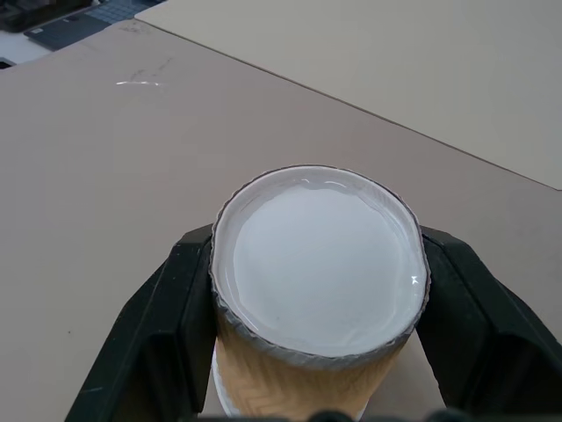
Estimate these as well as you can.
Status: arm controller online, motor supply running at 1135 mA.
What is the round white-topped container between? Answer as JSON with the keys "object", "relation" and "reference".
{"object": "round white-topped container", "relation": "between", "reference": "two black gripper fingers"}

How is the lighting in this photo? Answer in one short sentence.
The lighting is soft and somewhat dim, but the main object is clear to see.

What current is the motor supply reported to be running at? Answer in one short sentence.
The motor supply is running at 1135 mA.

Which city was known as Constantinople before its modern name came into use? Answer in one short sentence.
Istanbul was formerly known as Constantinople.

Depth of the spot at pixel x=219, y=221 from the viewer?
approximately 8.3 centimeters

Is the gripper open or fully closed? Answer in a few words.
Partly open, around an object

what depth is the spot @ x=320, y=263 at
approximately 7.8 centimeters

